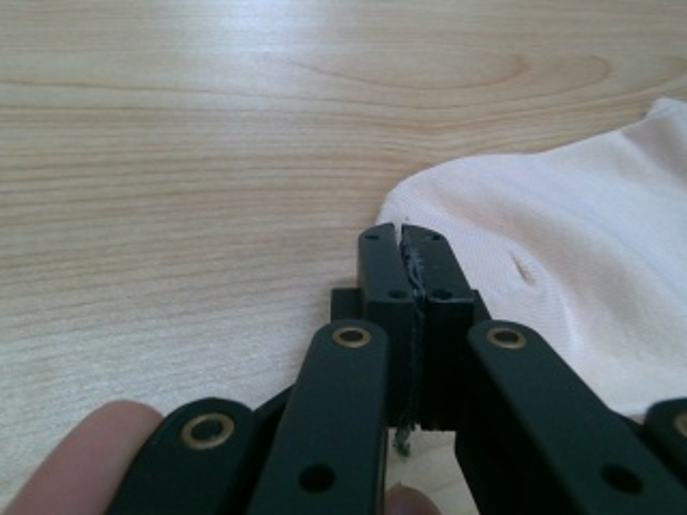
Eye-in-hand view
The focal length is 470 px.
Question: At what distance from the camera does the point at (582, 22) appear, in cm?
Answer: 19.7cm

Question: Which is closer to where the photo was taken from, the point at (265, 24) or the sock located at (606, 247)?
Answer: The sock located at (606, 247)

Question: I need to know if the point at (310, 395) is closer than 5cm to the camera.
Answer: No

